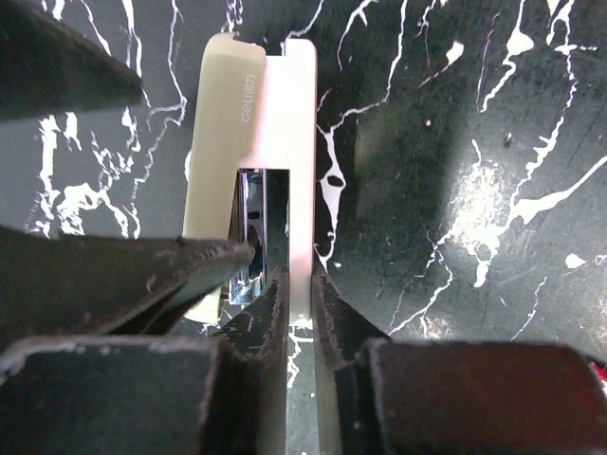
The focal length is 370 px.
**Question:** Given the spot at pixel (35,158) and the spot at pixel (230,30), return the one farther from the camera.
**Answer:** That's the spot at pixel (35,158).

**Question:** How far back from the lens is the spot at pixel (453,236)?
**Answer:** Depth: 0.151 m.

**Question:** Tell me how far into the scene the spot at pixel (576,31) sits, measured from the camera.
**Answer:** Somewhere near 0.124 m.

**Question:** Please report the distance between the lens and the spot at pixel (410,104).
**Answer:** I'd estimate 0.144 m.

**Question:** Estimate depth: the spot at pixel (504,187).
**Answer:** 0.141 m, roughly.

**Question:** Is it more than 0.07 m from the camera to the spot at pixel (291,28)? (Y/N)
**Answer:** Y

